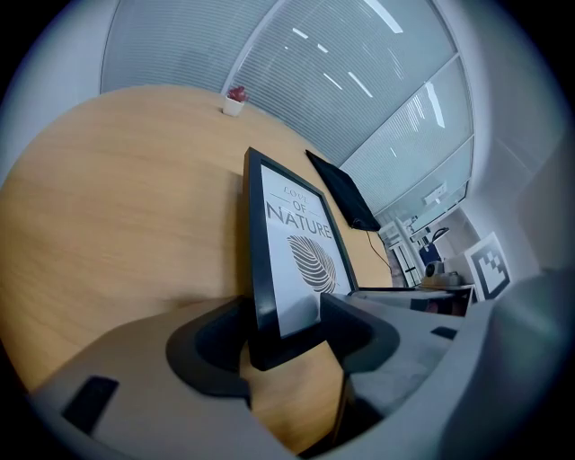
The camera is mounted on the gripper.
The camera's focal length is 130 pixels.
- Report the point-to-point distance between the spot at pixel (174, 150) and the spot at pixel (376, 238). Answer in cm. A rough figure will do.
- ~57 cm
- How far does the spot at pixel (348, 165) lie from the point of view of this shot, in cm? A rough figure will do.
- ~119 cm
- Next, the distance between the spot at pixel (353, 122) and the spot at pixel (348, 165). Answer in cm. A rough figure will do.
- ~41 cm
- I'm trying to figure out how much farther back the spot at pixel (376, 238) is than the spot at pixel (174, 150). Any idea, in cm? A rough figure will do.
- ~29 cm
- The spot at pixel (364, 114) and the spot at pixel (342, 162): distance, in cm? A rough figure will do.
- ~46 cm
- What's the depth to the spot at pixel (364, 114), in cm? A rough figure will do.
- ~79 cm
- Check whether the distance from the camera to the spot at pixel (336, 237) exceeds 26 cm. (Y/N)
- N
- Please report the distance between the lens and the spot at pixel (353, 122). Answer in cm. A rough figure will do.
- ~85 cm
